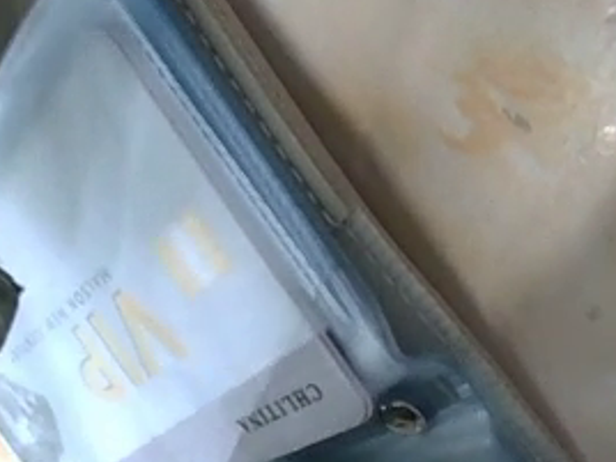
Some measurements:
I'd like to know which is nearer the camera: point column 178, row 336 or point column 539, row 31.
point column 539, row 31
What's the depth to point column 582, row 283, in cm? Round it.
10 centimetres
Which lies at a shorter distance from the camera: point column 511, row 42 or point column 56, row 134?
point column 511, row 42
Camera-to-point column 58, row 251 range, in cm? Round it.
14 centimetres
